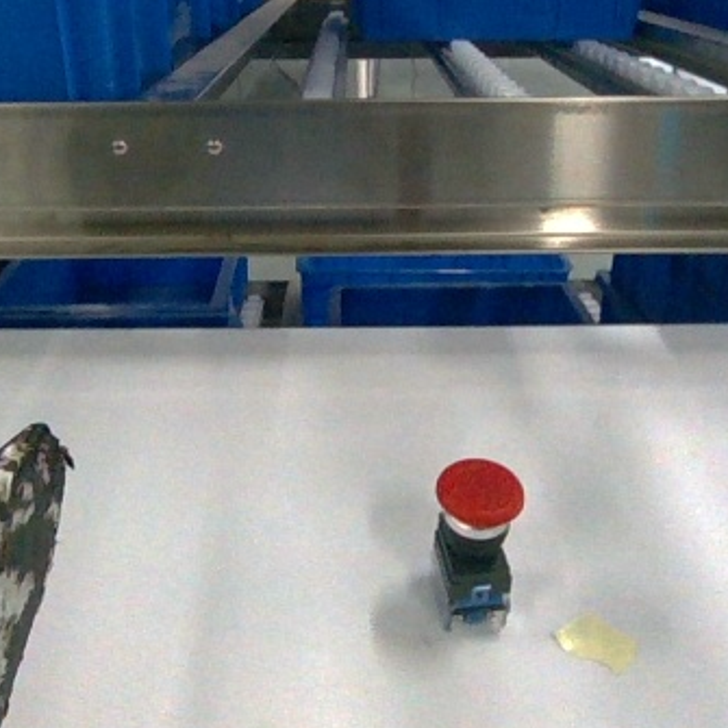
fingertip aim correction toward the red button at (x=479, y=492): right 48 mm; down 215 mm
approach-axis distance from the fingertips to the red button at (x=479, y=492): 199 mm
